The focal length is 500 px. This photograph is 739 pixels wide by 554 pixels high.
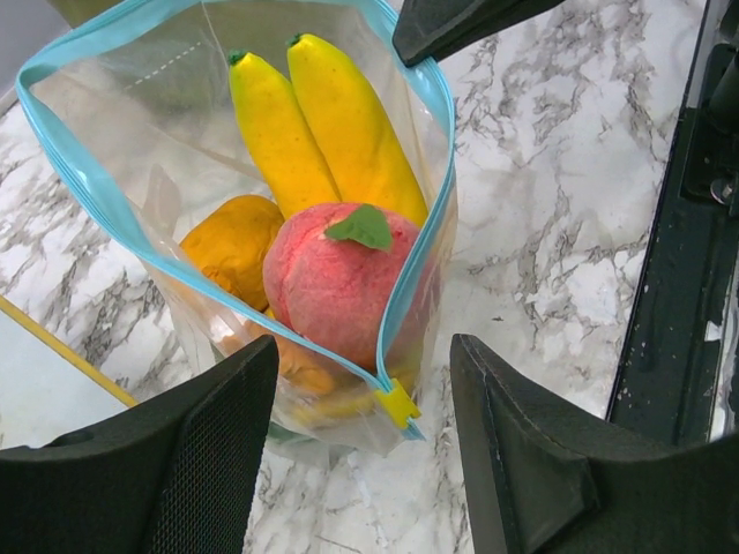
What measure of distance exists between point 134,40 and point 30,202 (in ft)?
1.358

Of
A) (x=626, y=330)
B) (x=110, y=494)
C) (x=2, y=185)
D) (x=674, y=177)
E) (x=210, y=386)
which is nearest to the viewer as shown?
(x=110, y=494)

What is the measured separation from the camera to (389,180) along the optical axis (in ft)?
0.762

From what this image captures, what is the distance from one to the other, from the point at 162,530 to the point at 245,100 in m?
0.187

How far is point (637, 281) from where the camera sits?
15.17 inches

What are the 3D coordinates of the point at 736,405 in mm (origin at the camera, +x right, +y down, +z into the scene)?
(250, 88, 327)

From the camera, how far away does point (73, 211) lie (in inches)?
19.92

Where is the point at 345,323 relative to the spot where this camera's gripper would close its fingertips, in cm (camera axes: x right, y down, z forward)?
(-0.7, -0.3, 3.4)

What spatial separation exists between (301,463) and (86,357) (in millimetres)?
211

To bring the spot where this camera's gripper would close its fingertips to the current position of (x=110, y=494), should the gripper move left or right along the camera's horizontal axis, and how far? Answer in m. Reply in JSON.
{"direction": "left", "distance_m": 0.030}

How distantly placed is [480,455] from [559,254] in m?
0.326

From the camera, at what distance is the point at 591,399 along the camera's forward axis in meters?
0.347

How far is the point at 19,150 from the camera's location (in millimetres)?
564

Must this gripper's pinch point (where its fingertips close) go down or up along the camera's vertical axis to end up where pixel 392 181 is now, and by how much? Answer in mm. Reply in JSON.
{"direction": "up", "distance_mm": 64}

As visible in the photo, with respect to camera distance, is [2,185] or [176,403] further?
[2,185]

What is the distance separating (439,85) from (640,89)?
39.1 cm

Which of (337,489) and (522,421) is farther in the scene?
(337,489)

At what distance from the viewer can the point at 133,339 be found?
42.4cm

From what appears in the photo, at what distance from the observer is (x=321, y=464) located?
0.352 m

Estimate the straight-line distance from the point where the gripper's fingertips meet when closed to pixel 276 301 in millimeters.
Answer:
67

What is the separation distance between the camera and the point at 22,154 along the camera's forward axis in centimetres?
56.0

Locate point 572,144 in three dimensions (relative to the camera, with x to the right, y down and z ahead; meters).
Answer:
(0.190, -0.123, 0.460)

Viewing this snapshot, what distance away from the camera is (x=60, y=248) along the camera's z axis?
48.5cm

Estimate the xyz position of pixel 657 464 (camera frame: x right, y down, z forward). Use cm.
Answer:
(2.5, 1.6, 4.1)

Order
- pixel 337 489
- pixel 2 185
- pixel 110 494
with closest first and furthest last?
1. pixel 110 494
2. pixel 337 489
3. pixel 2 185

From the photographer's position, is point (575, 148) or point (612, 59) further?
point (612, 59)

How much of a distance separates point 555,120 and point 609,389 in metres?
0.264
